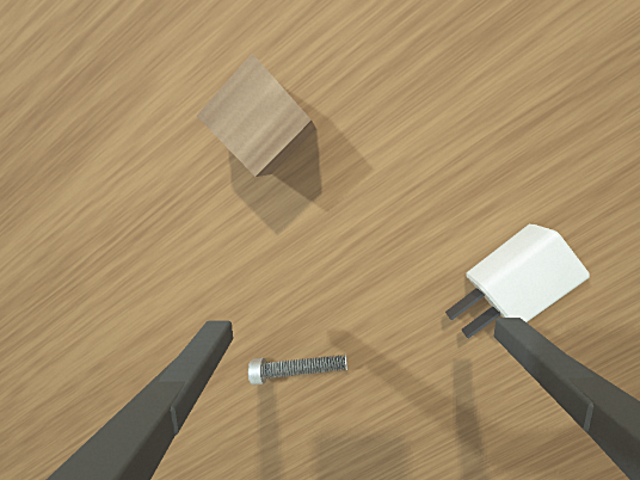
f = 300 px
[request] Pixel 597,313 and the cube at 257,118: which one is nearer to the camera?
[reply] The cube at 257,118
[request] The plug at 522,277 and the bolt at 293,367: which one is nearer to the camera?
[reply] The plug
[request] Pixel 386,430 and pixel 557,176: which one is nearer to the camera?
[reply] Pixel 557,176
[request] Pixel 514,8 and pixel 154,331: which one is nearer to the camera?
[reply] Pixel 514,8
[request] What's the length of the vector from the bolt at 293,367 to the cube at 257,118?
[reply] 11.6 centimetres
[request] Please give distance of the plug at 522,277 from pixel 557,176.
[reply] 5.0 centimetres
[request] Pixel 386,430 and pixel 590,360: distance?
[reply] 11.4 centimetres
